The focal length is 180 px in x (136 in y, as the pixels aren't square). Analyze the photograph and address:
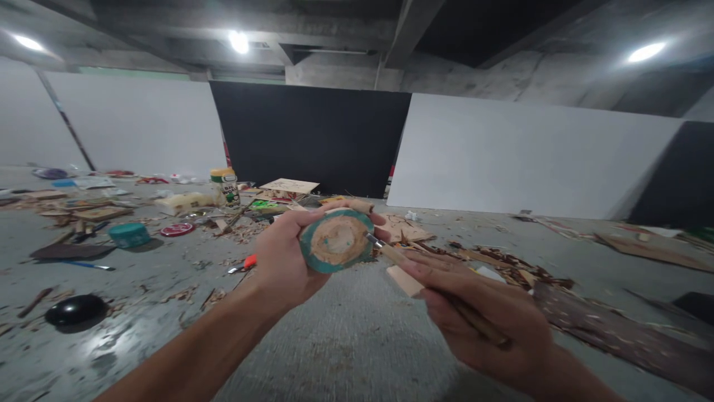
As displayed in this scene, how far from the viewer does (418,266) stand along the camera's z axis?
0.138 m

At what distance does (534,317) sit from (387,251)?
0.306 feet

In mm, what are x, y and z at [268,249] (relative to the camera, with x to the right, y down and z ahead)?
(-61, 44, 116)

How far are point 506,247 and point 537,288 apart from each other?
0.204 metres

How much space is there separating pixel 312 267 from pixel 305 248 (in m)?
0.023

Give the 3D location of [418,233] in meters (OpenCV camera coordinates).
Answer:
(0.195, 0.141, 0.588)

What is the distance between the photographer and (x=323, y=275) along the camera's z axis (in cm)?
16.1

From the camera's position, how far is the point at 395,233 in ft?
1.873

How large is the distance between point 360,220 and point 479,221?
0.822m

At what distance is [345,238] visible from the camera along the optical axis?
0.513 ft

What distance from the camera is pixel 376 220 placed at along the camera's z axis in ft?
0.560

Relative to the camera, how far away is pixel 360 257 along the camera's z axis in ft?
0.540

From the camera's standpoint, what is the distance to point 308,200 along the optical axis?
0.829 metres

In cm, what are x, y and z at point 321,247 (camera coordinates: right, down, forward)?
(-3.0, 5.2, 14.7)

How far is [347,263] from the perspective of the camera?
0.516 feet

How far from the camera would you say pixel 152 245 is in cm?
40.0
